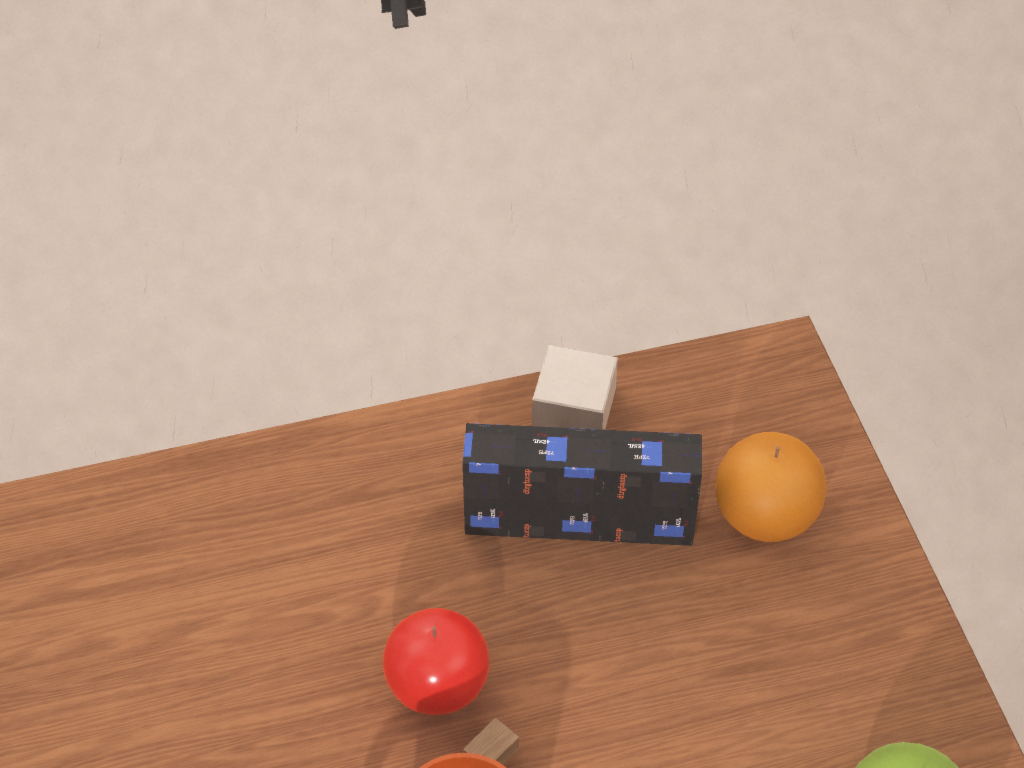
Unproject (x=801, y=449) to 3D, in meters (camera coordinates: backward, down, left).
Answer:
(-1.344, 0.047, -0.209)

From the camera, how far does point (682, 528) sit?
4.453ft

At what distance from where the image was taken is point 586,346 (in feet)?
7.849

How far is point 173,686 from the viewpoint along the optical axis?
1.300 metres

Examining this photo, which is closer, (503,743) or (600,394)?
(503,743)

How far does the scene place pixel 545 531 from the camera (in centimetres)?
137.1

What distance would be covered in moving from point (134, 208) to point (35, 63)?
34.9 centimetres

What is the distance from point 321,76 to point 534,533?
1.485 metres

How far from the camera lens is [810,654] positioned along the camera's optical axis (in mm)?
1317

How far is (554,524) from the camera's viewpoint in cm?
136.3

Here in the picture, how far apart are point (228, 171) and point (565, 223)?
47.9cm

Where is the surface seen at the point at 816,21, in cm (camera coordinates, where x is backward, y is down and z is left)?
(-279.5, -54.5, -45.7)

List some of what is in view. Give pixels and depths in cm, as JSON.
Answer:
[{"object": "box", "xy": [581, 484], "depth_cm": 132.2}]

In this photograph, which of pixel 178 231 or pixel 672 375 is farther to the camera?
pixel 178 231

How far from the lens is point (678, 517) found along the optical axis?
1347mm

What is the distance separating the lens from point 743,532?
1.353 metres

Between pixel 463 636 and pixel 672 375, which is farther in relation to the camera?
pixel 672 375

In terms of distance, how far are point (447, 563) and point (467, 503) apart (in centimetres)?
5.0
